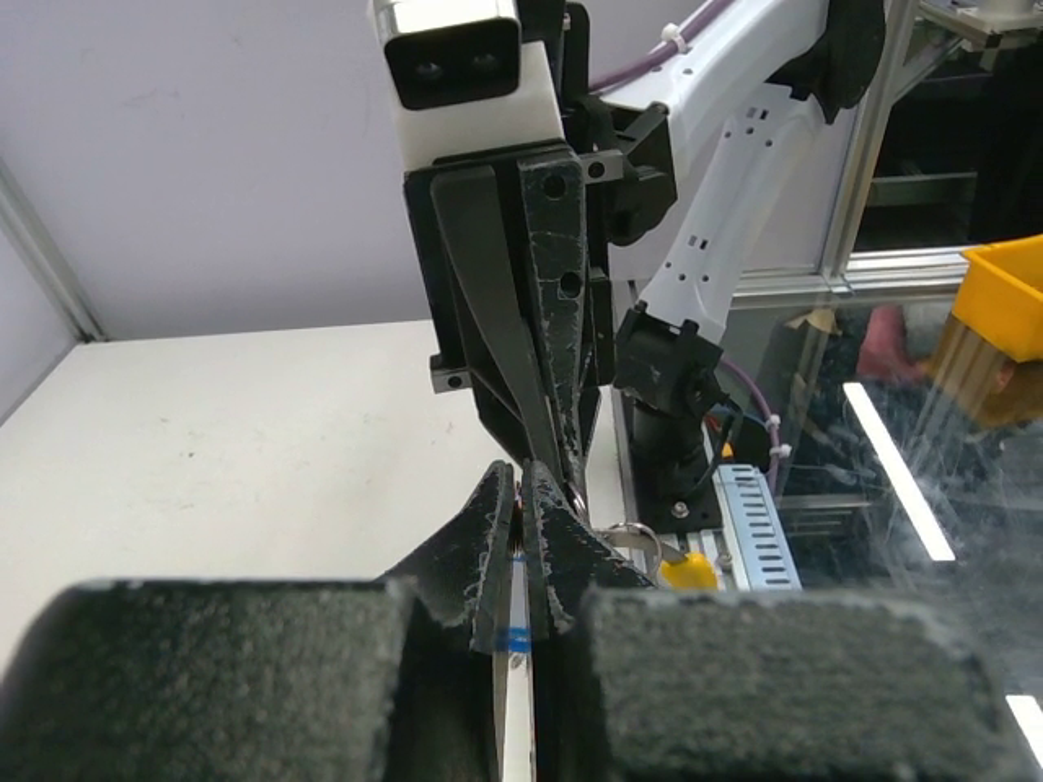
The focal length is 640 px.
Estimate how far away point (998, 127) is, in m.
1.95
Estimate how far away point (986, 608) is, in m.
0.46
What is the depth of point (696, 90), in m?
0.36
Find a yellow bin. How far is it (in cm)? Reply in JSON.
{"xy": [1001, 292], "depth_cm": 65.7}
